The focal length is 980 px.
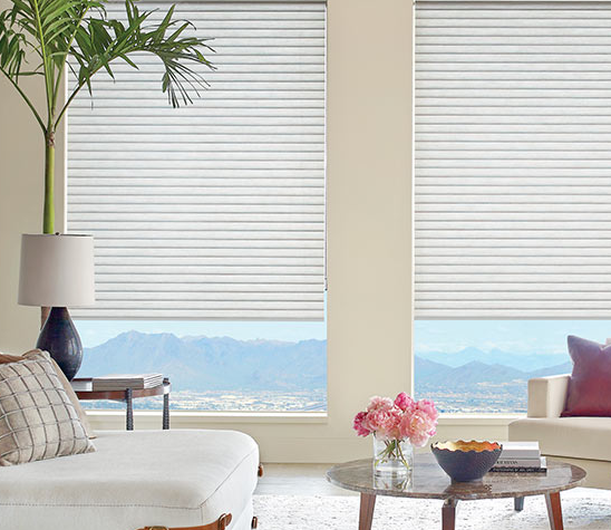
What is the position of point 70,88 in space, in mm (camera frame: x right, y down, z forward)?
(-1391, -1047, 5913)

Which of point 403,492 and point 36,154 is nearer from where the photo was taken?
point 403,492

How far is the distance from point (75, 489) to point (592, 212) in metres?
3.71

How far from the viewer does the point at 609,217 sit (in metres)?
5.60

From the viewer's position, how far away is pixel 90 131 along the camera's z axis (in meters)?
5.88

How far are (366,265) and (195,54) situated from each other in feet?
4.98

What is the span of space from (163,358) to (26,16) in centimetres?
772

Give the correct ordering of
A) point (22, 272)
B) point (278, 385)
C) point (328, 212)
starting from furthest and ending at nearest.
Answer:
1. point (278, 385)
2. point (328, 212)
3. point (22, 272)

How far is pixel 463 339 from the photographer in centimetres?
1216

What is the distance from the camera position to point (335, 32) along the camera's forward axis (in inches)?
222

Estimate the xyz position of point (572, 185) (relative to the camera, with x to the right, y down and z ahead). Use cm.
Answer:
(155, -46, 563)

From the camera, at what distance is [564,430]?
429 cm

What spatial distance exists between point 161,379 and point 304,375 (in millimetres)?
7346

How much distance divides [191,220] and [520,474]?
2.93 meters

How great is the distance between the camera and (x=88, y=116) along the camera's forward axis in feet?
19.3

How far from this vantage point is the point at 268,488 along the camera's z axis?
16.3ft

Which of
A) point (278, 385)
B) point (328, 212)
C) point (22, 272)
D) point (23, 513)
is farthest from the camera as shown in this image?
point (278, 385)

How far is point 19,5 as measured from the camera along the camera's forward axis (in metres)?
4.53

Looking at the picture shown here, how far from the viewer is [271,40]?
581 cm

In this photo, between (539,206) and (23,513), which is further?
(539,206)

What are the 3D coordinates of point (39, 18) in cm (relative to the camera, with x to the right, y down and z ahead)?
(-120, -111, 449)

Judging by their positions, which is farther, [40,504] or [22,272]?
[22,272]

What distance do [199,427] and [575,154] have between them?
2.71 m
